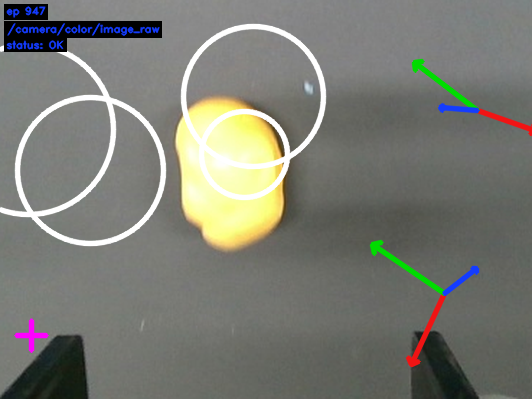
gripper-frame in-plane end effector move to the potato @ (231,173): left: 2.2cm and up: 3.8cm
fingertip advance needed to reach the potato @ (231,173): 17.3cm
